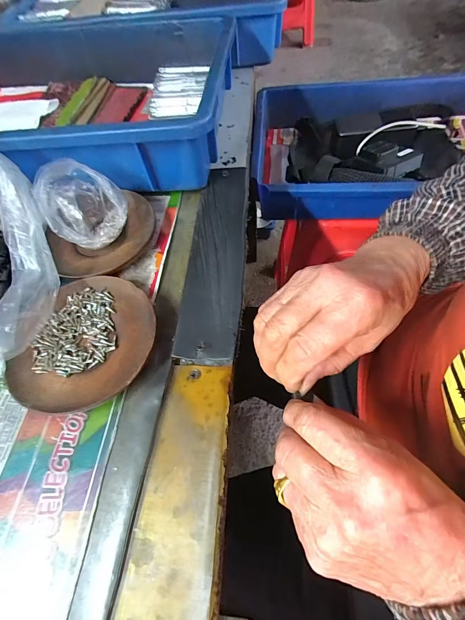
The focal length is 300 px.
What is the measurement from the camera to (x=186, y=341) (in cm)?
23.5

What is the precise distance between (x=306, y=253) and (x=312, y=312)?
47.4 centimetres

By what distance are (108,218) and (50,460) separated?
21.9cm

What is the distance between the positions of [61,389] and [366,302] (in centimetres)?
21.5

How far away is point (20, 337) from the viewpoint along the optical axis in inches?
8.37

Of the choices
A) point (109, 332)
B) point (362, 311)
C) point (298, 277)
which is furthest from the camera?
point (109, 332)

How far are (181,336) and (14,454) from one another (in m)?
0.14

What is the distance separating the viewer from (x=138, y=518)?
0.19 meters

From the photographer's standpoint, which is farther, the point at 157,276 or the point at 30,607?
the point at 157,276

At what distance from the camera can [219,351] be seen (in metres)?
0.23

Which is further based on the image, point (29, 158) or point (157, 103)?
point (157, 103)

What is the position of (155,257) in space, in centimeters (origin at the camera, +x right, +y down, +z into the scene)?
(-7.5, -5.0, 29.2)

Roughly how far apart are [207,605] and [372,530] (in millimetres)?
103

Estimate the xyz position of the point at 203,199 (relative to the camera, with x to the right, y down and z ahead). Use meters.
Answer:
(-0.030, -0.116, 0.317)

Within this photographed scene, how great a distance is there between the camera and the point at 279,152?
1.871ft

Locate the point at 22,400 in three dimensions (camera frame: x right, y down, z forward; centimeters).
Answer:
(-14.8, 6.4, 21.3)

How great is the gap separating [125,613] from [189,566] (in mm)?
40

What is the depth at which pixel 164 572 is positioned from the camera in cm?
17.2

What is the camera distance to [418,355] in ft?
0.88

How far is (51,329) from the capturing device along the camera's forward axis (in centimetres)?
25.0

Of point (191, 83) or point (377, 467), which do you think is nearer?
point (377, 467)

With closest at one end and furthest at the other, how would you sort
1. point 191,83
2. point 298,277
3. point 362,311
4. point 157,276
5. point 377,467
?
1. point 377,467
2. point 362,311
3. point 298,277
4. point 157,276
5. point 191,83

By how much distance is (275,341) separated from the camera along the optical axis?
18.0cm
